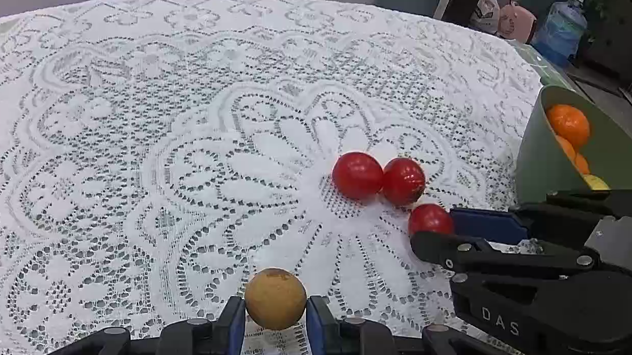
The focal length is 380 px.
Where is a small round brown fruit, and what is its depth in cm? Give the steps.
Location: (276, 298)
Edge pixels: (269, 330), (281, 268)
Size in the image = √((281 − 269)² + (330 − 268)²) = 63 px
Real size ≈ 2.6 cm
Depth = focal length × real size ÷ size in the image = 380 × 2.6 ÷ 63 = 15.7 cm
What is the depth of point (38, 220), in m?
0.195
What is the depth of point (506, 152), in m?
0.312
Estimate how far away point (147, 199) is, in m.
0.218
